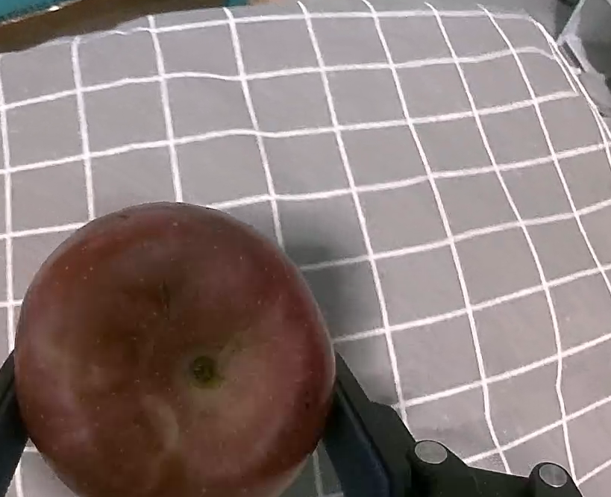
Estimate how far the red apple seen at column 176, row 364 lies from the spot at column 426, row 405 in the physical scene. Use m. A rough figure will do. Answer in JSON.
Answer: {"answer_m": 0.14}
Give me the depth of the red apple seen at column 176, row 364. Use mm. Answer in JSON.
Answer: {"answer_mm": 76}
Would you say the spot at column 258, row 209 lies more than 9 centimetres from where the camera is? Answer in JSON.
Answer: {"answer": true}
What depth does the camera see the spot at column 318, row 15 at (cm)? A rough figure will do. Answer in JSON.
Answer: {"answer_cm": 22}
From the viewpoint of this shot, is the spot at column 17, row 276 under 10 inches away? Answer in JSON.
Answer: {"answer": true}
